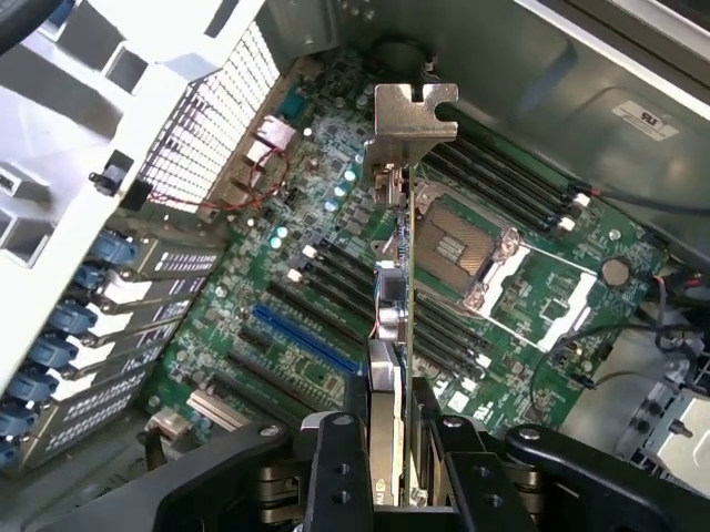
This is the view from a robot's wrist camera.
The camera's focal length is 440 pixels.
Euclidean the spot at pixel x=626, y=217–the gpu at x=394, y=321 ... 0.259m
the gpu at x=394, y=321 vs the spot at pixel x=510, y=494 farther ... The gpu at x=394, y=321
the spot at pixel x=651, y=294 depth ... 0.323m
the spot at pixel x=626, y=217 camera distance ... 0.322m
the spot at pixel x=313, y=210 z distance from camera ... 0.331m
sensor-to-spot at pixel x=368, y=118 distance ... 0.329m
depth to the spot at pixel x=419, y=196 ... 0.324m
